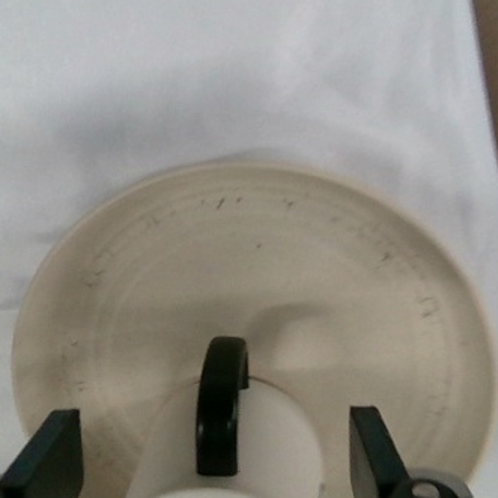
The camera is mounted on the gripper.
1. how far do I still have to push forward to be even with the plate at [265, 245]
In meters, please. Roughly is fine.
approx. 0.11 m
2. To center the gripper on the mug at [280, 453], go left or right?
right
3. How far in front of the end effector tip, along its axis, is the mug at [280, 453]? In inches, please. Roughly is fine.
approx. 3 in
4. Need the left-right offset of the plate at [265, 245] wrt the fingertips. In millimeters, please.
17 mm to the right
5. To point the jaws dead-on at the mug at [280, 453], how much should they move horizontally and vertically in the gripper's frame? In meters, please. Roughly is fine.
0.02 m to the right; 0.05 m down
